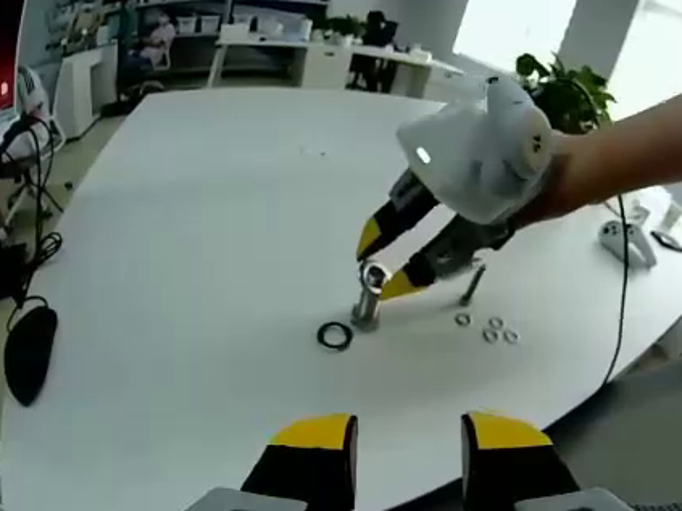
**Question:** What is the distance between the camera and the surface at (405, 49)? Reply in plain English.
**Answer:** The camera is 381 centimeters from the surface at (405, 49).

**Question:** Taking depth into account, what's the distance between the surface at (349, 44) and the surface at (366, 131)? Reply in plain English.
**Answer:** 317 centimeters

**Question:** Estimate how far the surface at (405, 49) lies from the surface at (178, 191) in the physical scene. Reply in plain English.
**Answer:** About 432 centimeters apart.

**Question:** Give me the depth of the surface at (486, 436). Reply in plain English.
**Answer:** It's 8 centimeters away.

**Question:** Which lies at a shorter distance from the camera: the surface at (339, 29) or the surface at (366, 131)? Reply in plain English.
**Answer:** Looks like the surface at (366, 131).

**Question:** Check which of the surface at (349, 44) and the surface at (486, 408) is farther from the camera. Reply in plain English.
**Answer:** My answer is the surface at (349, 44).

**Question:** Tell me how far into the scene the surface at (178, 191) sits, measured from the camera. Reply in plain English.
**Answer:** The surface at (178, 191) sits about 51 centimeters away.

